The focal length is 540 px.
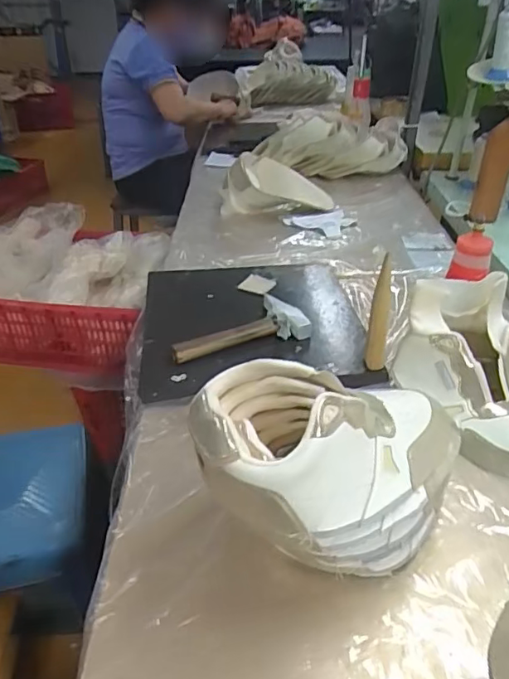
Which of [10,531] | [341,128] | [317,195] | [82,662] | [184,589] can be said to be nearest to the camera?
[82,662]

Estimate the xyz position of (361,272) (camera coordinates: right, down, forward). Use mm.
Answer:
(182, -116, 928)

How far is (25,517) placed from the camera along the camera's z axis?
0.812 meters

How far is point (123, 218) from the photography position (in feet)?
5.892

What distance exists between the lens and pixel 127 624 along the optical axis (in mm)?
424

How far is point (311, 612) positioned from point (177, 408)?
27.1 centimetres

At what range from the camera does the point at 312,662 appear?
402 mm

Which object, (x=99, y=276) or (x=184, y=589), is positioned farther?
(x=99, y=276)

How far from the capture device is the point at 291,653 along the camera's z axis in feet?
1.335

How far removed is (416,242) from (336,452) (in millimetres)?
718

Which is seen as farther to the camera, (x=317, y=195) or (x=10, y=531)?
(x=317, y=195)

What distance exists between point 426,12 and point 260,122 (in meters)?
0.632

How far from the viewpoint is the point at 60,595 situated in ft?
3.723

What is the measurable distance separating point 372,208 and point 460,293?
21.19 inches

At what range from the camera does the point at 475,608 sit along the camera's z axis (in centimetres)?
43.6

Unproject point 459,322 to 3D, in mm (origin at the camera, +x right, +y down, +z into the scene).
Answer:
(253, -21, 670)

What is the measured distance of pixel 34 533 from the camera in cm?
78.6

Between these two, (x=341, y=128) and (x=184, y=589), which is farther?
(x=341, y=128)

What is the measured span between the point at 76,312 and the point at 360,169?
72.6 centimetres

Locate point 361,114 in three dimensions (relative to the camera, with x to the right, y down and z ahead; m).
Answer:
(0.288, -0.608, 1.458)

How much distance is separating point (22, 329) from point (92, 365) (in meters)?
0.175

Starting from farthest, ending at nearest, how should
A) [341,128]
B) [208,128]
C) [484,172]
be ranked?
[208,128]
[341,128]
[484,172]

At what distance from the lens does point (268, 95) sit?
1.968 meters
